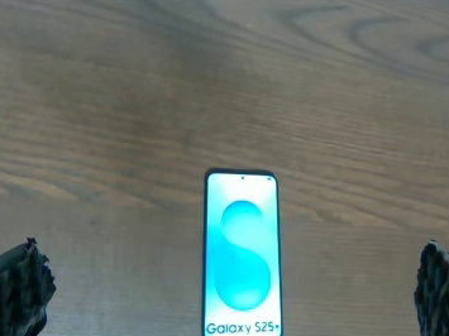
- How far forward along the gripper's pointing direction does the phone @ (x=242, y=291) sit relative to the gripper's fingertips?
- About 209 millimetres.
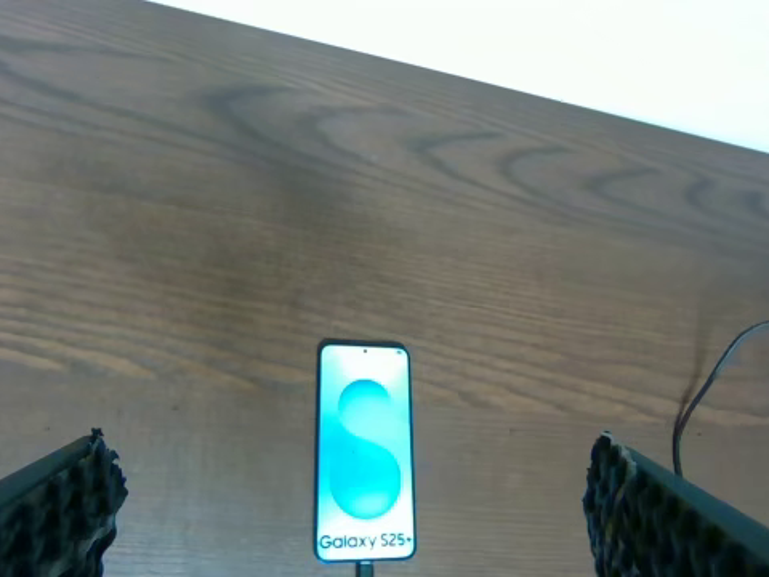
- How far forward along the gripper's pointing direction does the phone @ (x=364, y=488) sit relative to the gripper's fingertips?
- About 212 millimetres.
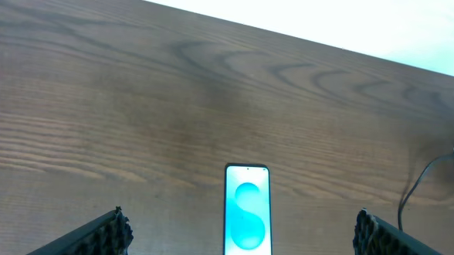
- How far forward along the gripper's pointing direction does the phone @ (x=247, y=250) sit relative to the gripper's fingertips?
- About 196 millimetres.
